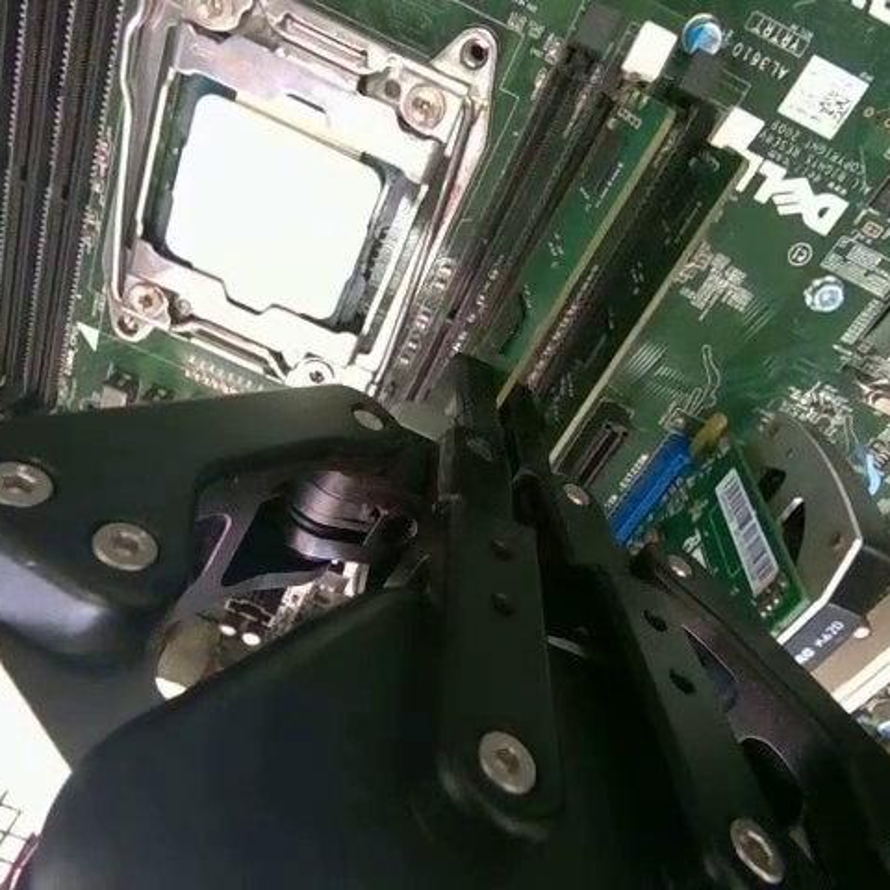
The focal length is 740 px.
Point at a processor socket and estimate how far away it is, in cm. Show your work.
Location: (314, 152)
Endpoints: (147, 155), (452, 221)
Apparent span = sqrt((452 - 147)^2 + (221 - 155)^2) = 312 px
True span: about 6.9 cm
Distance from the camera = focal length * true span / apparent span = 740 * 6.9 / 312 = 16.4 cm
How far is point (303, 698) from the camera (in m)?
0.071
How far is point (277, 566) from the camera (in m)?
0.107
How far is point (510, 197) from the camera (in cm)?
16.1
